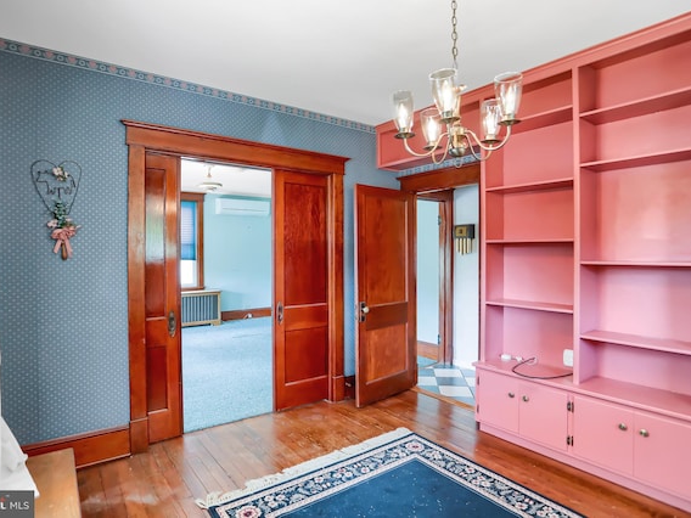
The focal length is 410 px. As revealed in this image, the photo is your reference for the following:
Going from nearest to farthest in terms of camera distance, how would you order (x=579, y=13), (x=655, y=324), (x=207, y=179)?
(x=579, y=13), (x=655, y=324), (x=207, y=179)

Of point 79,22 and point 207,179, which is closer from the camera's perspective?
point 79,22

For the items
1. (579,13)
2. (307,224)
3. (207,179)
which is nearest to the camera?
(579,13)

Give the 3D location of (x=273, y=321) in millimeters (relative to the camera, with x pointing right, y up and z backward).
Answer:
(-674, -581, -3777)

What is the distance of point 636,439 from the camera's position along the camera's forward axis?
243 centimetres

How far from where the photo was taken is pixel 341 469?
2.71 meters

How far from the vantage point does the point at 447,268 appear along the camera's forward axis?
17.2ft

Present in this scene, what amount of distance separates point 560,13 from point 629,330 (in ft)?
6.72

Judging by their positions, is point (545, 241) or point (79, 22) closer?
point (79, 22)

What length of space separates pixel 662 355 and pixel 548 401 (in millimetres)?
761

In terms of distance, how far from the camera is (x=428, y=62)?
2.86 meters

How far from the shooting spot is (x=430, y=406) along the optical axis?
3.85 m

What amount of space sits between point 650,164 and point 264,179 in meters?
5.41

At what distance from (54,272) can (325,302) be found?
7.34 feet

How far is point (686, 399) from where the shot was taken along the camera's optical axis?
2489 millimetres

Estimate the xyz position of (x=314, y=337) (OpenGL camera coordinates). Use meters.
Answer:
(-0.31, -0.77, -4.00)

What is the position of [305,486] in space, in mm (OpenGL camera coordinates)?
(-246, -1408, -2518)

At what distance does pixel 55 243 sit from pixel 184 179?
177 inches

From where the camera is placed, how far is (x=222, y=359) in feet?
18.1

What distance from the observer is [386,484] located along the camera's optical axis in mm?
2549

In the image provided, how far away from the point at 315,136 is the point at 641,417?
10.8ft

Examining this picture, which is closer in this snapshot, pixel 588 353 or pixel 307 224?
pixel 588 353

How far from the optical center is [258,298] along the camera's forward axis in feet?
29.1
